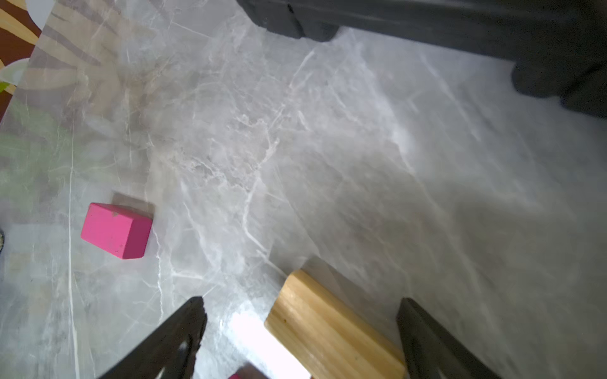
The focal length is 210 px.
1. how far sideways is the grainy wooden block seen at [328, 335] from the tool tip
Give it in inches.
right by 0.5
